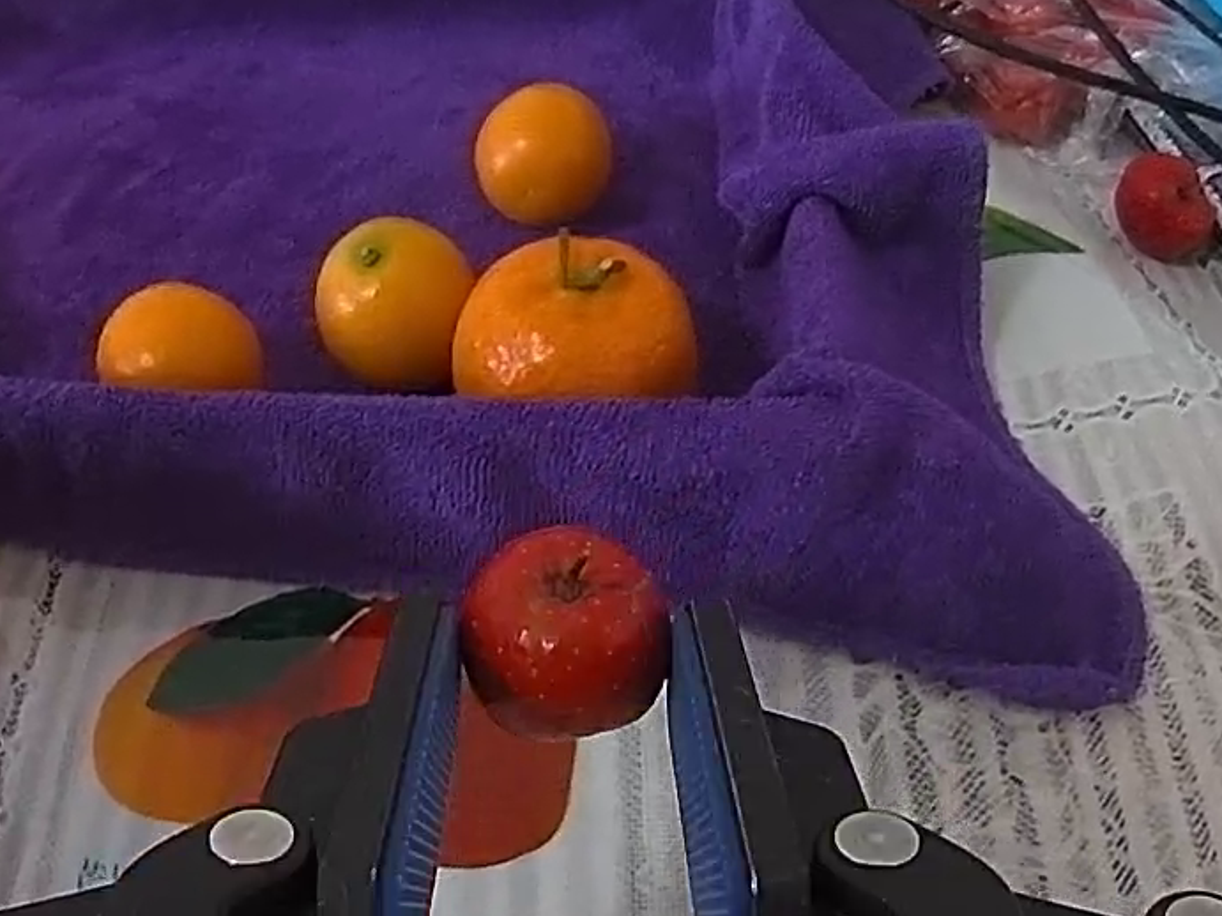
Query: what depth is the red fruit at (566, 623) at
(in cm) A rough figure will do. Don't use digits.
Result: eleven centimetres
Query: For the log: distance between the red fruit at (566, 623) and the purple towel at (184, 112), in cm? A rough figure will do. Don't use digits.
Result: twenty-five centimetres
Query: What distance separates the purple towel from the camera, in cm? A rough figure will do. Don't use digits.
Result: thirty-one centimetres
